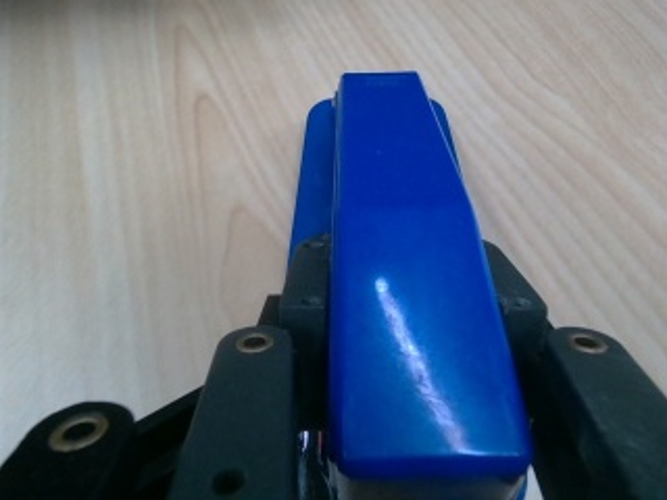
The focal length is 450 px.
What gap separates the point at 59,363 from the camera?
0.417 feet

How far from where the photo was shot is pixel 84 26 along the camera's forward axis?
0.21 metres

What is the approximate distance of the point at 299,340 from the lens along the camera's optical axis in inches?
3.00

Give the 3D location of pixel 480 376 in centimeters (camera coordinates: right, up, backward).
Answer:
(2.1, -1.8, -6.5)

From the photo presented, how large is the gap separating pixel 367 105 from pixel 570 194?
74 mm

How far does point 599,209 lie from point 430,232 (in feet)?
0.30

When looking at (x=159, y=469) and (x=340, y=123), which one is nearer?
(x=159, y=469)

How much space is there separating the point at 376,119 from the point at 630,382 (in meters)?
0.09

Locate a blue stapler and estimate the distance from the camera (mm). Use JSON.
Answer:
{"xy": [407, 273], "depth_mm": 78}

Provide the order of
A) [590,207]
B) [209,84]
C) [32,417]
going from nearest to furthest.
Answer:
[32,417] < [590,207] < [209,84]

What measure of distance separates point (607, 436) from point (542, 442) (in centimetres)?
1.8

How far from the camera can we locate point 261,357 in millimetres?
68

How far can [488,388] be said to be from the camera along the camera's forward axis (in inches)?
2.49

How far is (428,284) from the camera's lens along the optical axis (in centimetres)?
7.6

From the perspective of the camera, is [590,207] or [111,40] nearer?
[590,207]

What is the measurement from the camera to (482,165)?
0.510 ft

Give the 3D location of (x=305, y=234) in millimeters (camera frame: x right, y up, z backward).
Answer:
(-8, 5, -133)

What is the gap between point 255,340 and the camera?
0.238 ft
